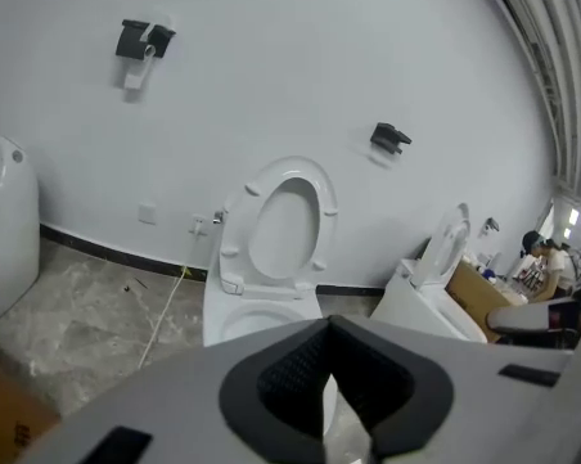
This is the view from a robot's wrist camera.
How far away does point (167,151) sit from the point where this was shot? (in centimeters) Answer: It's about 68.4 cm away.
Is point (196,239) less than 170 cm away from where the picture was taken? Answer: yes
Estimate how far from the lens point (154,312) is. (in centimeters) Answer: It's roughly 76.5 cm from the lens.
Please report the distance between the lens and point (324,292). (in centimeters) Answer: I'd say 128.2 cm.
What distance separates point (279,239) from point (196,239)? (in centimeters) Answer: I get 49.9 cm.
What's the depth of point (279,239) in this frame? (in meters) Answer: 0.628 m.
